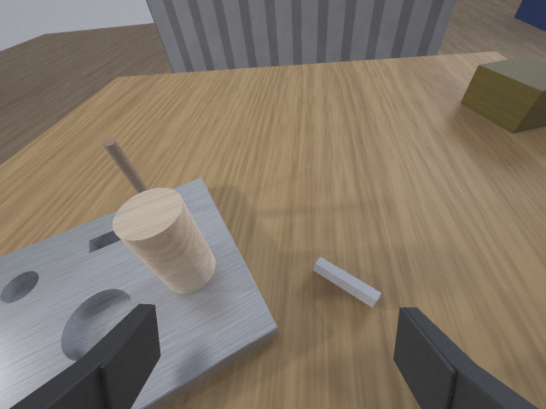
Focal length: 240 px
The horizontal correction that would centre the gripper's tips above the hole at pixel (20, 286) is 13.7 cm.
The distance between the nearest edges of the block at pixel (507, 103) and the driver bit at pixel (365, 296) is 17.8 cm.
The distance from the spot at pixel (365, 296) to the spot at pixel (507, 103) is 19.5 cm.
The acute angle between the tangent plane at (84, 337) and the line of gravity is 90 deg.
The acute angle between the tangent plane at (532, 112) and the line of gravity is 1 deg.
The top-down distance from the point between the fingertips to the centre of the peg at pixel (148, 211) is 5.7 cm.
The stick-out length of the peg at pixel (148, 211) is 4.5 cm.
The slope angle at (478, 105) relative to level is 90 deg.
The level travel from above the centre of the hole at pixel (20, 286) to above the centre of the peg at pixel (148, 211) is 9.0 cm.
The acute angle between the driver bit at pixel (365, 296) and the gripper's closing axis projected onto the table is 38 deg.
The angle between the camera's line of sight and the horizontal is 48 deg.
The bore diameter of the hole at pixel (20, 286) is 1.7 cm.
